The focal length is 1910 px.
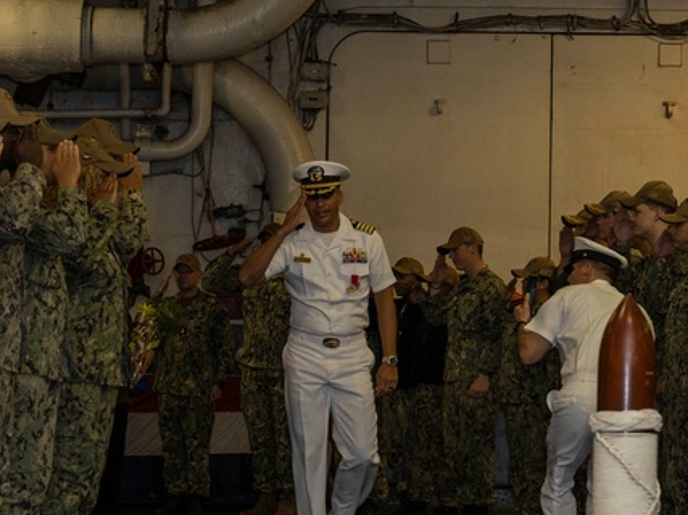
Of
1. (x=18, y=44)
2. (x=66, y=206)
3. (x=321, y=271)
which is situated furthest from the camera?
(x=18, y=44)

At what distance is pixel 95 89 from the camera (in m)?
14.2

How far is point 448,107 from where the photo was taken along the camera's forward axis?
14.4 meters

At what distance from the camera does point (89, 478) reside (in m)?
7.14

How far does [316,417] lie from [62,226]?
1987 millimetres

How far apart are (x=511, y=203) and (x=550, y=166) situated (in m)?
0.40

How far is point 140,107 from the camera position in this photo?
14125 millimetres

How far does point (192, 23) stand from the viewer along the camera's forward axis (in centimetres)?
1298

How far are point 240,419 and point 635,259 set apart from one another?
4876mm

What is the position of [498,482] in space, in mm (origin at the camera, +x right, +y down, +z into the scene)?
(1162, 1687, 14319)

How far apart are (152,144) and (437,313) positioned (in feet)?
8.86

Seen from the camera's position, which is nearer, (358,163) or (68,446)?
(68,446)

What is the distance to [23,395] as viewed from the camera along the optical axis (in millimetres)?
6615

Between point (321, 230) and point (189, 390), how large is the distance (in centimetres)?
479

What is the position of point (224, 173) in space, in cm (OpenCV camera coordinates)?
(-89, -63, 1433)

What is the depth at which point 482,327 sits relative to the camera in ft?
38.7

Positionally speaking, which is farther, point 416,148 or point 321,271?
point 416,148

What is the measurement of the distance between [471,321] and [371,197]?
274 centimetres

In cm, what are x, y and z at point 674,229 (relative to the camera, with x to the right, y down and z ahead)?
(163, -14, 948)

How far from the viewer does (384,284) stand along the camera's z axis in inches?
335

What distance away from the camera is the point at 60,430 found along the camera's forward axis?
718 cm

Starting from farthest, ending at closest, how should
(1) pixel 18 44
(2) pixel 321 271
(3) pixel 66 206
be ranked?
1. (1) pixel 18 44
2. (2) pixel 321 271
3. (3) pixel 66 206

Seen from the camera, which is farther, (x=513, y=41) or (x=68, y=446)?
(x=513, y=41)
